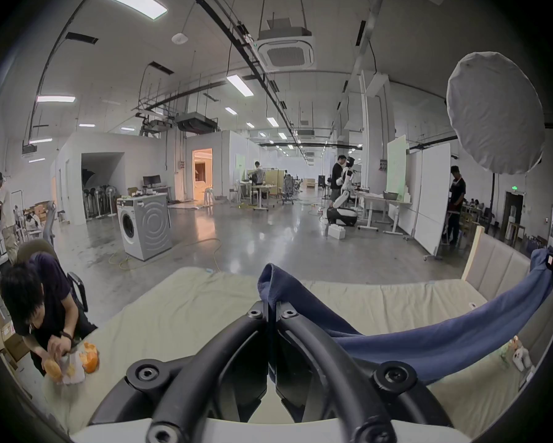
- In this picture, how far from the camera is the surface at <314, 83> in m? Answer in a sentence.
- The surface at <314, 83> sits about 5.02 metres away.
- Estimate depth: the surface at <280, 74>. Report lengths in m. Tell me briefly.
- Depth: 4.82 metres.
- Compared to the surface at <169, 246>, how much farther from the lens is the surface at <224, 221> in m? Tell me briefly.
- Something like 1.72 metres.
